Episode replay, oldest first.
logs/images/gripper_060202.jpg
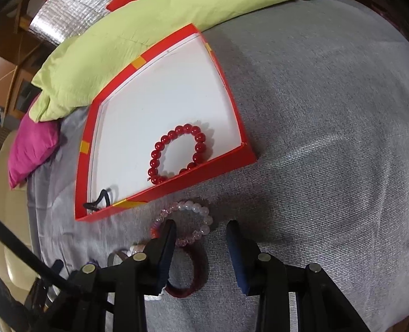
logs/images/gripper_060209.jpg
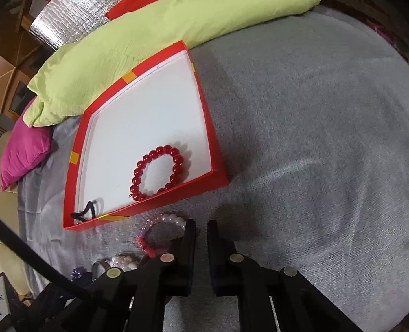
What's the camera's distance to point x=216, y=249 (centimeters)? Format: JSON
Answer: {"answer_cm": 8.6}
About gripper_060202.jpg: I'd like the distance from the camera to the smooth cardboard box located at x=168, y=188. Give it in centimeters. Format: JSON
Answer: {"answer_cm": 14.6}
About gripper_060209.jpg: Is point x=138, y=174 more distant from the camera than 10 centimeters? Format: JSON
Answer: {"answer": true}
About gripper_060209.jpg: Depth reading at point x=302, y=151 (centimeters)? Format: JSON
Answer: {"answer_cm": 12.9}
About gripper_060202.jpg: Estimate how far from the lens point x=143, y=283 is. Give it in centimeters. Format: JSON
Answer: {"answer_cm": 6.2}
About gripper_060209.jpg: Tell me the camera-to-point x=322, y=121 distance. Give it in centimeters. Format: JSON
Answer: {"answer_cm": 13.0}
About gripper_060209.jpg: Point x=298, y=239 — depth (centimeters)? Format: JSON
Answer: {"answer_cm": 10.3}
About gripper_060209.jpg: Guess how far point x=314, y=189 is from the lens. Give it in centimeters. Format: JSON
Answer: {"answer_cm": 11.2}
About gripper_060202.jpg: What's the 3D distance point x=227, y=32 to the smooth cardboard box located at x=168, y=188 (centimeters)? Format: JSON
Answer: {"answer_cm": 25.7}
